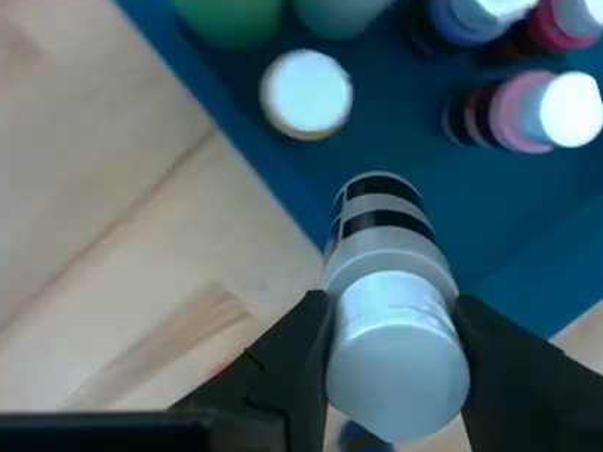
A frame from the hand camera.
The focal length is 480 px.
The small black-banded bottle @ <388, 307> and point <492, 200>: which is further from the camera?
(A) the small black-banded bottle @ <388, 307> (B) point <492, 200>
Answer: (B)
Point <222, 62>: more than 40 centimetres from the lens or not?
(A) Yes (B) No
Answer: (B)
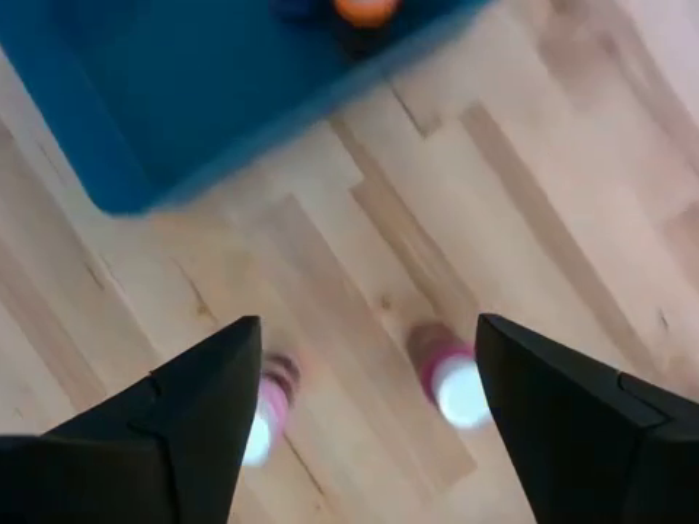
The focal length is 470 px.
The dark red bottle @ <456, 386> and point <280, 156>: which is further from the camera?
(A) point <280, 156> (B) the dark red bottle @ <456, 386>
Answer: (A)
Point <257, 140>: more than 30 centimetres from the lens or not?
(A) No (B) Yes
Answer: (A)
